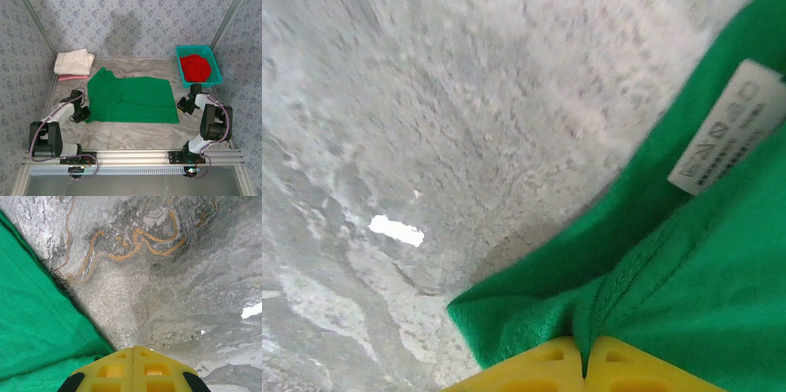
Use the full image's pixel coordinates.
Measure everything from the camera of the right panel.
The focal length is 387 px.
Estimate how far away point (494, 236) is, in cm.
9.7
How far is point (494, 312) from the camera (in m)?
0.100
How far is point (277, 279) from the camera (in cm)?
9.4
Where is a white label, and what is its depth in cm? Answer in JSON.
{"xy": [733, 126], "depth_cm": 9.4}
